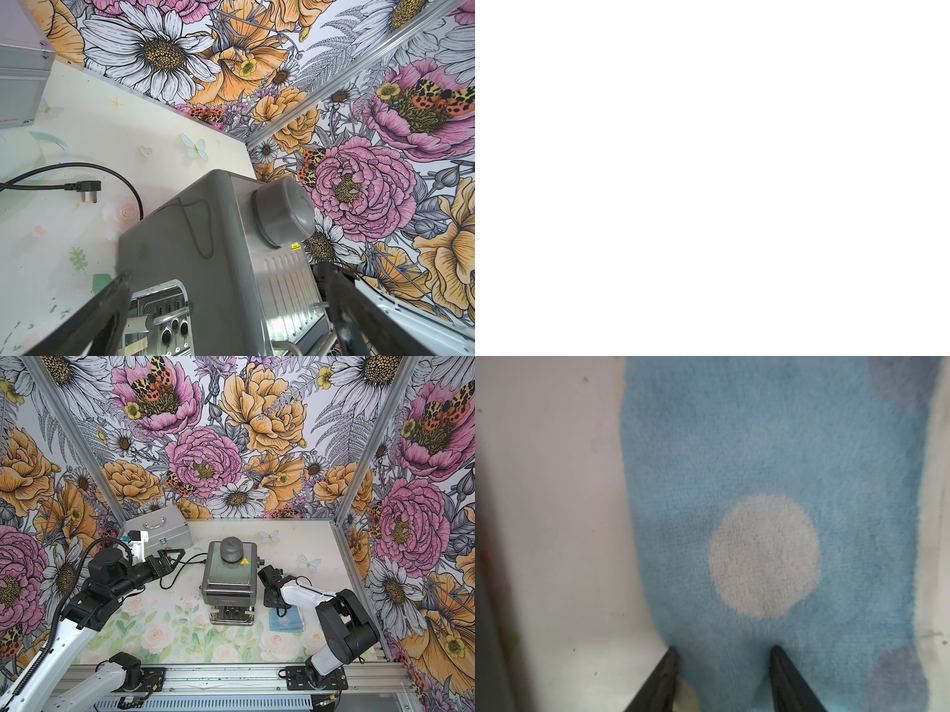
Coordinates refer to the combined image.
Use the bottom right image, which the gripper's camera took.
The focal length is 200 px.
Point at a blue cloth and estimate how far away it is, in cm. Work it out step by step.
Pixel: (767, 464)
Opposite edges: (634, 534), (917, 534)
Apparent span = 917 - 634 = 283 px
Real span ≈ 12.7 cm
Depth = focal length × real span / apparent span = 200 × 12.7 / 283 = 9.0 cm
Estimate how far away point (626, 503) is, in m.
0.09
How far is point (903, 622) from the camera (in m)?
0.09
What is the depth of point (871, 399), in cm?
8.2
